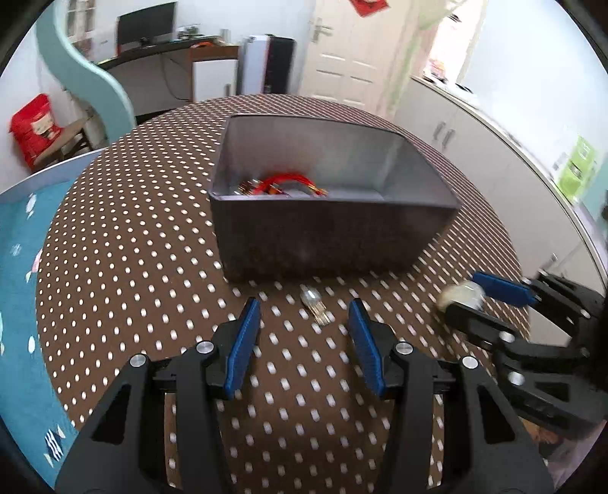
From the camera's point of view, is the spot at pixel (277, 182) more than 7 centimetres away? Yes.
Guess how far the spot at pixel (467, 219) is from the lens. Looks like 22.7 centimetres.
If I'm looking through this camera, how far away is the spot at pixel (389, 405)? Its depth is about 10.2 centimetres.
Estimate how far from the lens the spot at pixel (447, 111) is. That's 77.8 centimetres.
What's the depth to the spot at pixel (304, 323)? I'd say 12.7 centimetres.
Now find how far the spot at pixel (214, 363) is from the spot at pixel (304, 323). About 6.6 centimetres apart.
Tell me if the spot at pixel (340, 153) is farther away than the spot at pixel (214, 363). Yes.
Not the pixel distance, the real one: how far is the spot at pixel (389, 405) from the spot at pixel (277, 182)? 17.8 centimetres
